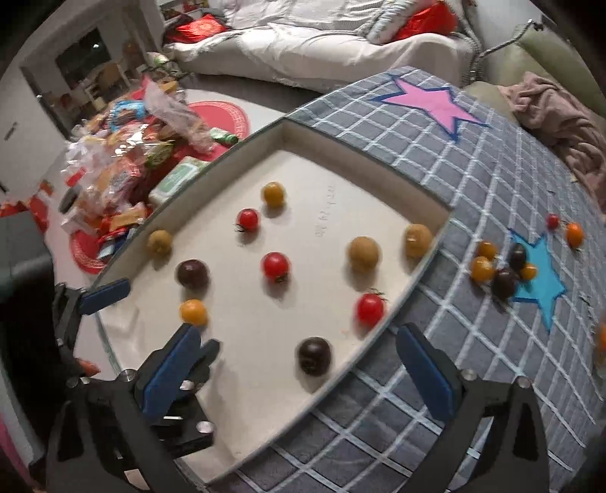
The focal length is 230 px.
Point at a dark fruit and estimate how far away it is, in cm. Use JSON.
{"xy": [313, 355], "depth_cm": 14.1}
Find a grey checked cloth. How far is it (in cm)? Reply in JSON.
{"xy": [474, 182], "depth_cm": 20.9}
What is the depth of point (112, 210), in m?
0.417
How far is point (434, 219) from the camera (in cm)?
17.9
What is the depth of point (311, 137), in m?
0.221
